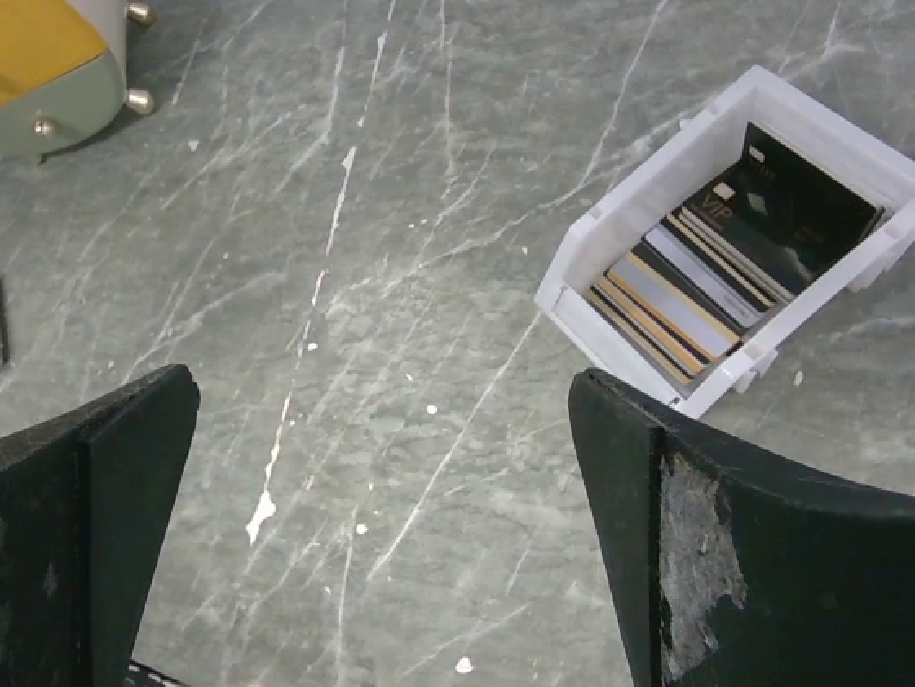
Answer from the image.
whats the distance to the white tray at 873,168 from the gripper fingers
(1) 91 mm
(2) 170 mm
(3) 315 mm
3
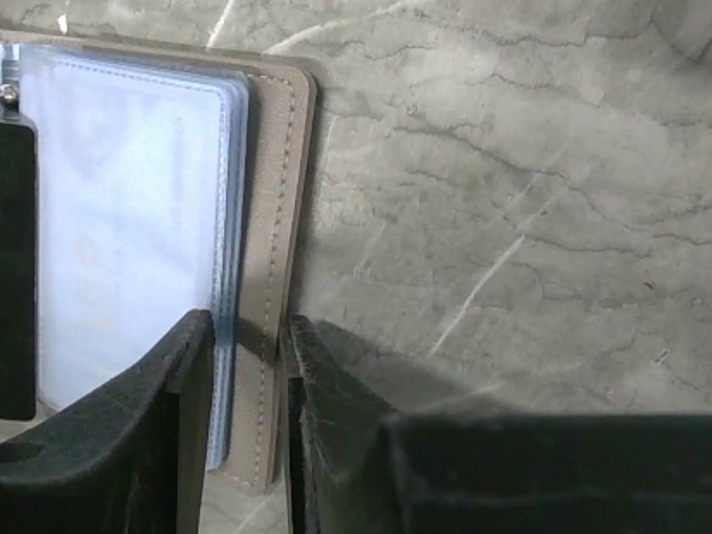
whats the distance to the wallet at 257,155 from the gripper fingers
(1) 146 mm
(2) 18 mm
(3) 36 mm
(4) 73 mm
3
